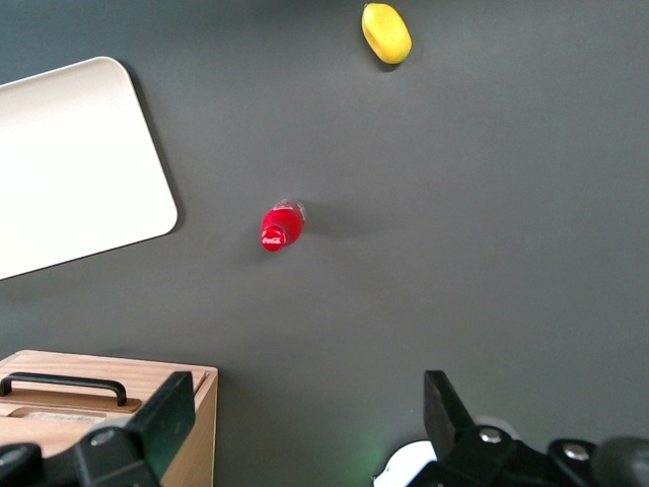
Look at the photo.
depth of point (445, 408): 108 millimetres.
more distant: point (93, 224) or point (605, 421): Point (605, 421).
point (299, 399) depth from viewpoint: 680 millimetres.
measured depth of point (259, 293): 638 millimetres.
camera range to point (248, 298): 639 millimetres.
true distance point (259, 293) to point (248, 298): 19 millimetres.
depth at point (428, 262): 632 millimetres.
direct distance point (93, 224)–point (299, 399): 442 millimetres.
